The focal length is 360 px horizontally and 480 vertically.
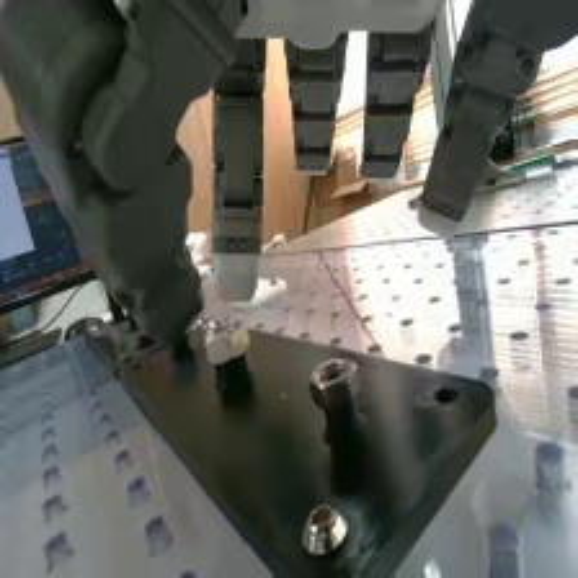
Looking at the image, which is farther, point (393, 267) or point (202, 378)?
point (393, 267)

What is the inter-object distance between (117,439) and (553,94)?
223.4 centimetres

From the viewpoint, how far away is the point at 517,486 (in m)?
0.079

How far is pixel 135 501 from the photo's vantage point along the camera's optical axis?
0.381 feet

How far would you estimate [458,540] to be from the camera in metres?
0.072

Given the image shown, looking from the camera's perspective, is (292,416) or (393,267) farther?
(393,267)

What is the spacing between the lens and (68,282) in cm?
93.3

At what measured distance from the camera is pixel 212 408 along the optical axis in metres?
0.139

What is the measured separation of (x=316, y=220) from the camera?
140.48 inches

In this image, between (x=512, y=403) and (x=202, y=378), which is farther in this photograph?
(x=202, y=378)

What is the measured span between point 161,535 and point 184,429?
0.115ft

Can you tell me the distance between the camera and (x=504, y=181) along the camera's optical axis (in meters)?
0.423

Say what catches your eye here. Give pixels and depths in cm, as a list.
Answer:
- black plate (277, 439): 10.9 cm

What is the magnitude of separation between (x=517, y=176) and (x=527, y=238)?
23.6 centimetres

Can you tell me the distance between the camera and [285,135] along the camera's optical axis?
332.1 centimetres

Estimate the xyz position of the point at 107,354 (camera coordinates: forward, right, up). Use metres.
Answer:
(0.264, -0.139, -0.038)

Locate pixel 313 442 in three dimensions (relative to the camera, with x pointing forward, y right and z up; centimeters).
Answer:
(10.3, 0.6, -3.4)

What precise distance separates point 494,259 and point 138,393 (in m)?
0.210
